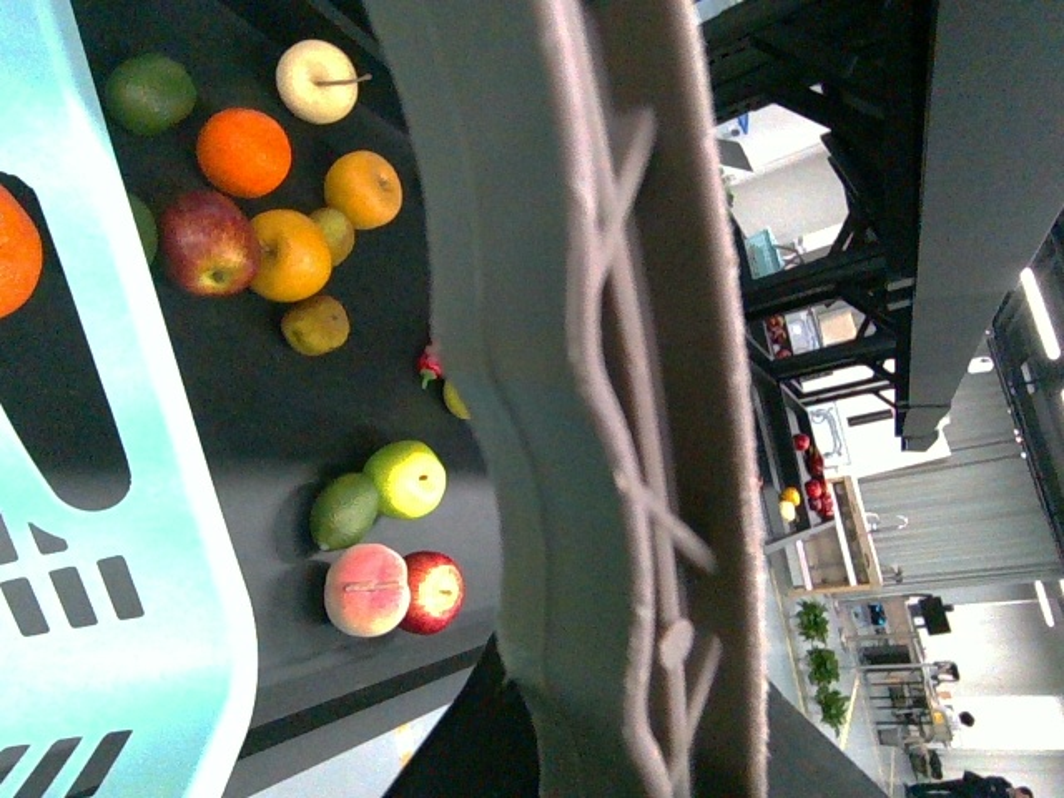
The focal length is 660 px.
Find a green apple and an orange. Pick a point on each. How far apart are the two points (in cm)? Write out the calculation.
Green apple: at (408, 474), depth: about 64.0 cm
Orange: at (241, 145), depth: about 55.9 cm
Difference in the image plane: about 31.4 cm
Depth difference = 64.0 - 55.9 = 8.1 cm
Distance = sqrt(difference in the image plane^2 + depth difference^2) = sqrt(31.4^2 + 8.1^2) = 32.4 cm
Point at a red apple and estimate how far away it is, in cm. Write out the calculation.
Position in the image: (211, 250)
Opposite edges: (200, 191), (220, 294)
Size in pixels = sqrt((220 - 200)^2 + (294 - 191)^2) = 105 px
Physical size: about 8.0 cm
Depth = focal length * physical size / size in pixels = 660 * 8.0 / 105 = 50.3 cm
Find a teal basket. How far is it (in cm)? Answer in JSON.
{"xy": [127, 627], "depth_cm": 21.0}
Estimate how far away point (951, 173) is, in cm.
44.9
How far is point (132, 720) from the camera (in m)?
0.204
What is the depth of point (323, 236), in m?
0.607
